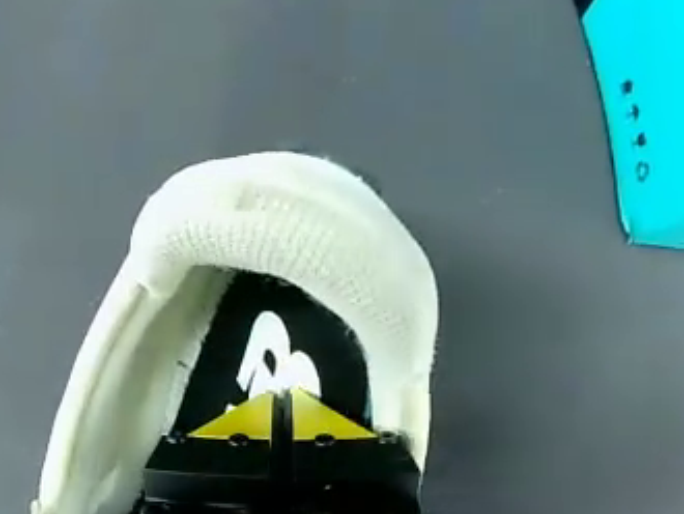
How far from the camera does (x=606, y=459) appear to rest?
0.558 feet

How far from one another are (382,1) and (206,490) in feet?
0.687

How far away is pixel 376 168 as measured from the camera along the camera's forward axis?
17.5cm

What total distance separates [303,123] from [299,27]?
0.164ft

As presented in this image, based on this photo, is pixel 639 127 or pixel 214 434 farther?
pixel 639 127

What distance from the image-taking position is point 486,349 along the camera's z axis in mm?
170

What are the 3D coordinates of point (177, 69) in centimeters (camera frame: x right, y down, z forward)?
(-7.2, -8.3, 17.2)

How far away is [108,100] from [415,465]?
0.605 ft

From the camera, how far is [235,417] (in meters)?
0.093

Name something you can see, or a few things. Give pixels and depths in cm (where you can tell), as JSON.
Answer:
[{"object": "padded heel collar", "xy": [287, 231], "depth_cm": 9.5}, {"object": "black insole", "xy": [278, 353]}]

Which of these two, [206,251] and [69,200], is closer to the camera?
[206,251]

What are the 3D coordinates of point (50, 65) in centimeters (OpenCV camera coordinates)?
(-14.1, -9.5, 16.6)

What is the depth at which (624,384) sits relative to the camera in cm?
17.6

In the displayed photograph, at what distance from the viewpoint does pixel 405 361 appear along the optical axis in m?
0.107

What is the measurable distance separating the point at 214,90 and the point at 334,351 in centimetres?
12.1

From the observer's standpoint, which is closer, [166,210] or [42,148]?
[166,210]

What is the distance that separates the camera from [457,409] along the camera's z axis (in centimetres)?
16.6

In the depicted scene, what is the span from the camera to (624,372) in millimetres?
176
